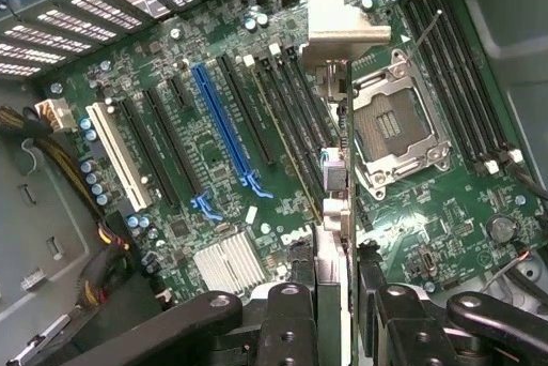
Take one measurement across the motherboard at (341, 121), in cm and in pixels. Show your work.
Actual size ≈ 30.5 cm
Edges: (126, 223), (483, 55)
Size in the image = sqrt((483 - 126)^2 + (223 - 55)^2) = 395 px
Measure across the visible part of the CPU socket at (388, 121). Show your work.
Actual size ≈ 8.3 cm
Edges: (368, 75), (411, 173)
Size in the image = sqrt((411 - 368)^2 + (173 - 75)^2) = 107 px
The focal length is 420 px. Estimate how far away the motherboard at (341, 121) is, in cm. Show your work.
Depth = focal length * actual size / size in the image = 420 * 30.5 / 395 = 32.4 cm
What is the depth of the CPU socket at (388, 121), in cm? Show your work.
Depth = focal length * actual size / size in the image = 420 * 8.3 / 107 = 32.6 cm
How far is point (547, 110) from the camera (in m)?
0.281
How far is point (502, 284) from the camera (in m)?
0.356
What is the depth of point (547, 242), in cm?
33.9
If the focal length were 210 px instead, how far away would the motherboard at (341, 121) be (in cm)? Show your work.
Depth = focal length * actual size / size in the image = 210 * 30.5 / 395 = 16.2 cm
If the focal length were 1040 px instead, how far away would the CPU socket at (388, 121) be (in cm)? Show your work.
Depth = focal length * actual size / size in the image = 1040 * 8.3 / 107 = 80.7 cm
